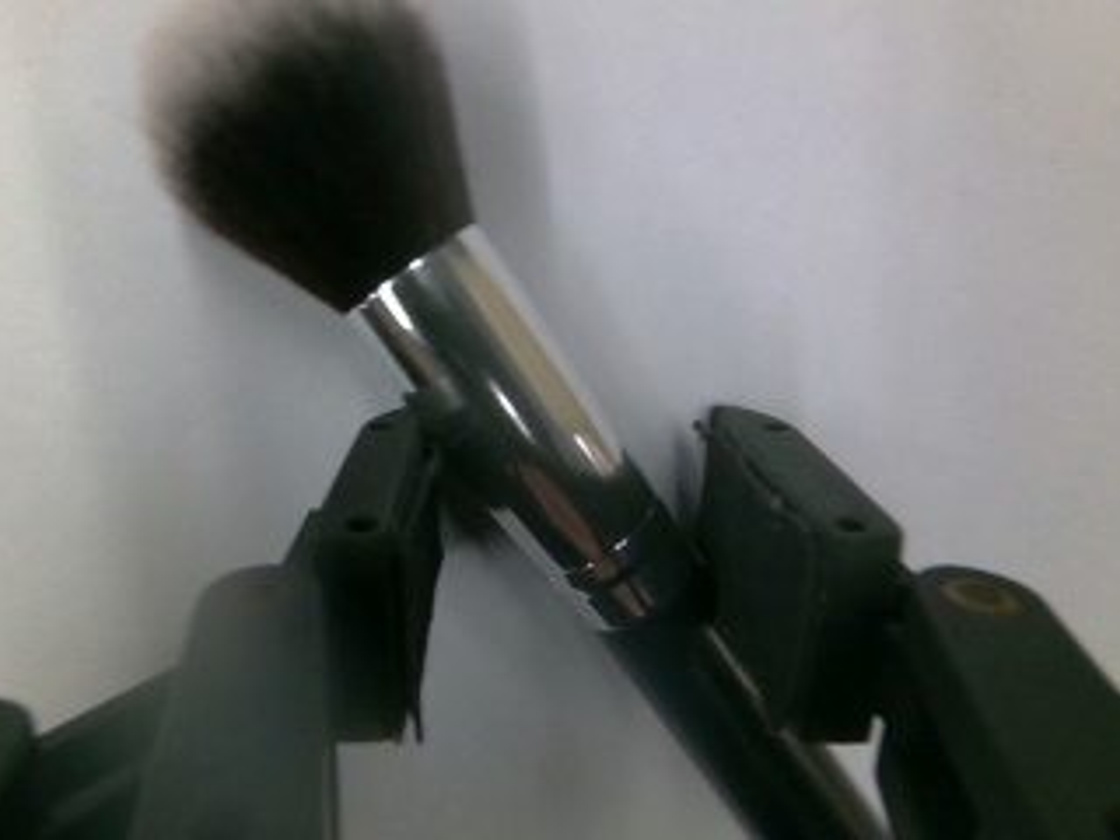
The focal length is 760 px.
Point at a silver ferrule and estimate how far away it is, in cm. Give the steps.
Position in the image: (502, 404)
Opposite edges: (410, 267), (643, 617)
Span in the image = √((643 − 410)² + (617 − 267)²) = 420 px
Real span ≈ 4.4 cm
Distance from the camera = focal length × real span ÷ span in the image = 760 × 4.4 ÷ 420 = 8.0 cm
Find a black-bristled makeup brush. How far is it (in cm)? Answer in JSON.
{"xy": [299, 106], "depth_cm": 8.7}
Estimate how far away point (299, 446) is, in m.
0.109
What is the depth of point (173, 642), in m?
0.115
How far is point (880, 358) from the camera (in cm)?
10.6
